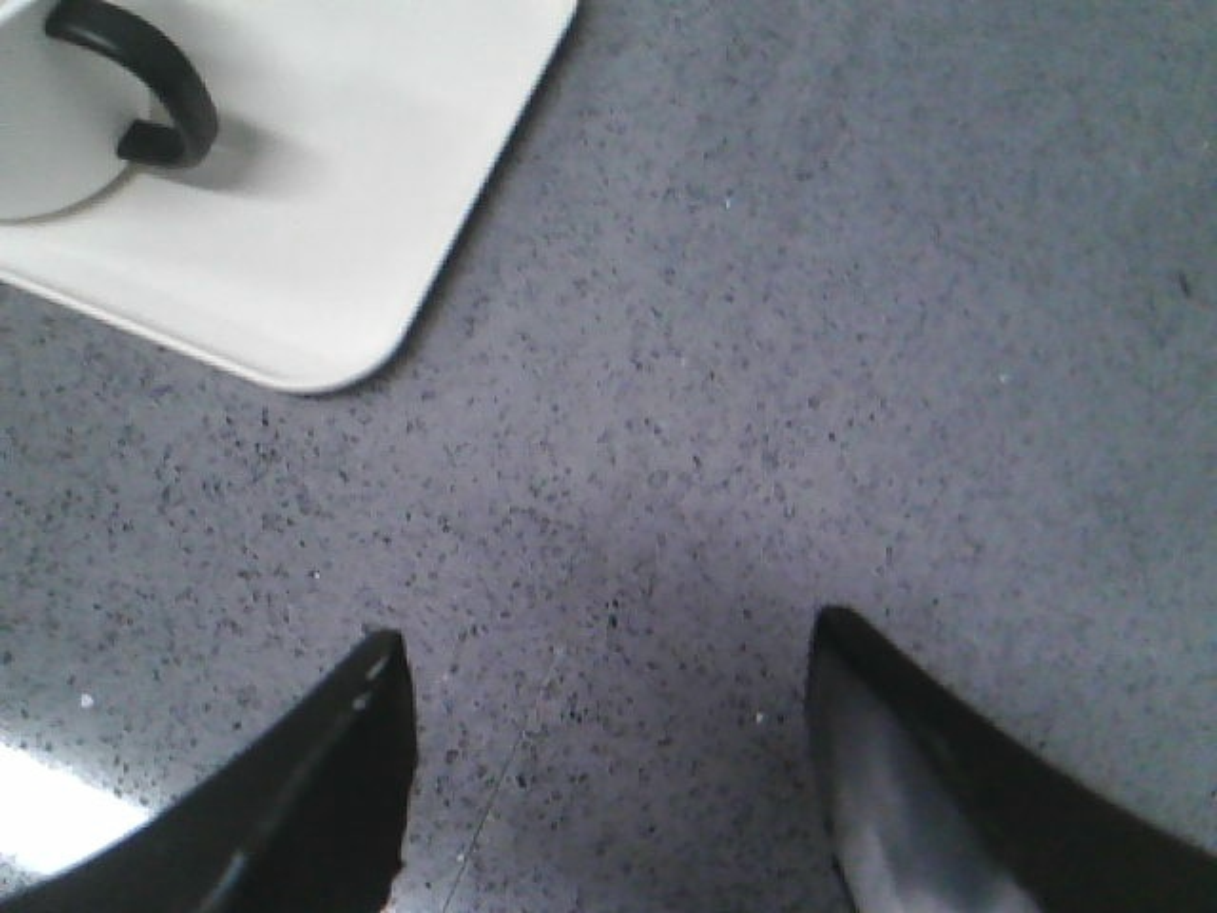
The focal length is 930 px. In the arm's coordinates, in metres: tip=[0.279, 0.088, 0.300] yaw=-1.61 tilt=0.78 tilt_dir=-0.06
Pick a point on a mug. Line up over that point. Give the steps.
Mug: pixel (73, 109)
Going straight down, the gripper lands at: (606, 785)
Offset right in the image ≈ -0.166 m
Offset up in the image ≈ 0.204 m
Image right, in the arm's axes = (cos(yaw), sin(yaw)) = (cos(-1.61), sin(-1.61)) = (-0.039, -0.999)
Image up, in the arm's axes = (-sin(yaw), cos(yaw)) = (0.999, -0.039)
Move = offset right × image right + offset up × image up = -0.166 × (-0.039, -0.999) + 0.204 × (0.999, -0.039) = (0.210, 0.158) m
Target = tip + move = (0.279, 0.088) + (0.210, 0.158) = (0.489, 0.246) m
Distance to move = √(0.210² + 0.158²) = 0.263 m
Lined up already (within 0.02 m)? 0.263 ≥ 0.02, so no
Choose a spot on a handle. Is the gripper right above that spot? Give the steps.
Handle: pixel (149, 46)
Going straight down, the gripper lands at: (606, 785)
Offset right in the image ≈ -0.130 m
Offset up in the image ≈ 0.202 m
Image right, in the arm's axes = (cos(yaw), sin(yaw)) = (cos(-1.61), sin(-1.61)) = (-0.039, -0.999)
Image up, in the arm's axes = (-sin(yaw), cos(yaw)) = (0.999, -0.039)
Move = offset right × image right + offset up × image up = -0.130 × (-0.039, -0.999) + 0.202 × (0.999, -0.039) = (0.207, 0.122) m
Target = tip + move = (0.279, 0.088) + (0.207, 0.122) = (0.486, 0.210) m
Distance to move = √(0.207² + 0.122²) = 0.240 m
Lined up (within 0.02 m)? 0.240 ≥ 0.02, so no
